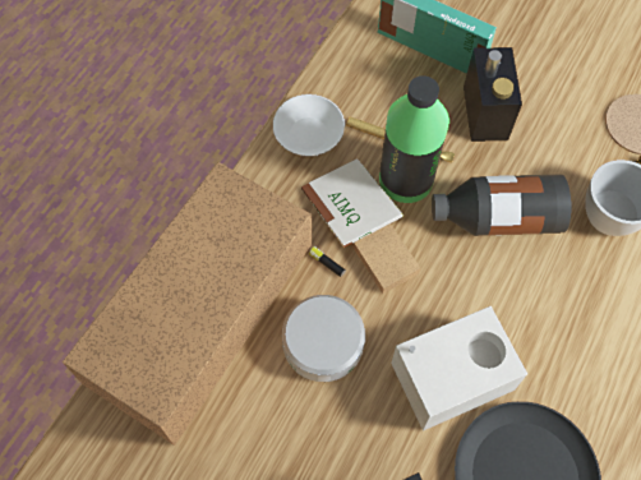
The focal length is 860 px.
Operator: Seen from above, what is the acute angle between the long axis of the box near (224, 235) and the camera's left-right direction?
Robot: around 58°
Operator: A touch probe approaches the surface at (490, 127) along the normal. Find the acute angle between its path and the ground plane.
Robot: around 0°
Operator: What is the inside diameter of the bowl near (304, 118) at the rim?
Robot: around 8.2 cm
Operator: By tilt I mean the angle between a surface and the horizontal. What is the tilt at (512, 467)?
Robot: around 0°
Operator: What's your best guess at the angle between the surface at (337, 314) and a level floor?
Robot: around 0°
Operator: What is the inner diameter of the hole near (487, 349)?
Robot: around 3.7 cm
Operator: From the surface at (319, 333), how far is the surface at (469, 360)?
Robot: around 15.2 cm
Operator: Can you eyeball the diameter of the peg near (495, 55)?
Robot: around 1.4 cm
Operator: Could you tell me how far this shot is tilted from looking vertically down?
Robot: around 24°
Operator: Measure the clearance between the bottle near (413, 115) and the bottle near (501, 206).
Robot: around 1.3 cm
